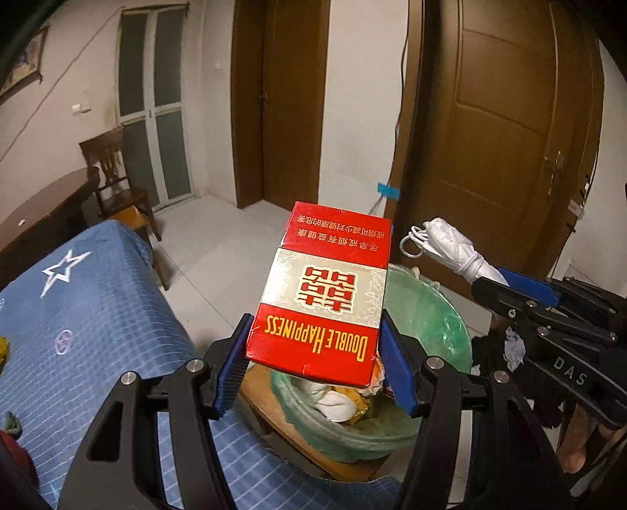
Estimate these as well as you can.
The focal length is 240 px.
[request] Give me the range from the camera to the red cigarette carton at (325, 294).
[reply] 11.5 cm
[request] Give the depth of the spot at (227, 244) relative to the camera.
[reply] 165.4 cm
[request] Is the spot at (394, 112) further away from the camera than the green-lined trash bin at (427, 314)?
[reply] yes
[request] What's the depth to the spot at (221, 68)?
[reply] 141.9 cm
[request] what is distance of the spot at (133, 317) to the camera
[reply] 22.6 cm
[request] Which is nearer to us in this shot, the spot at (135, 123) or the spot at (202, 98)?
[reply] the spot at (135, 123)
